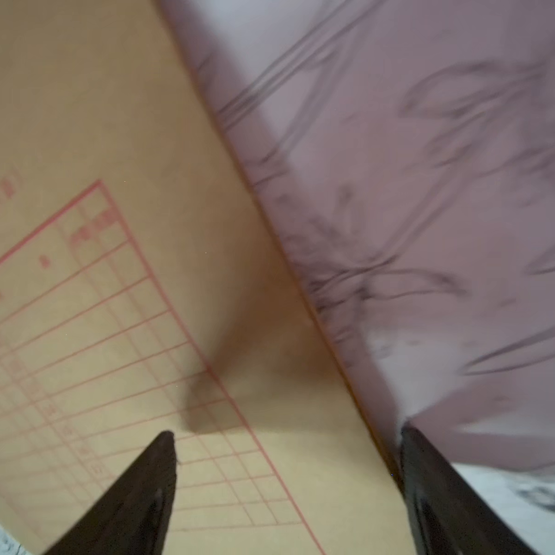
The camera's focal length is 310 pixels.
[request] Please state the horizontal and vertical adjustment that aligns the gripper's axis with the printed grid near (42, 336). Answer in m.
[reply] The alignment correction needed for the printed grid near (42, 336) in the gripper frame is 0.09 m to the left and 0.02 m up.
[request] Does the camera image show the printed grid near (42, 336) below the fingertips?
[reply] No.
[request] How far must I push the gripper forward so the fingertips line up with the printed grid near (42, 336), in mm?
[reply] That'd be 24 mm.
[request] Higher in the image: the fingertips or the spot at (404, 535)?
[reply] The fingertips are higher in the image.
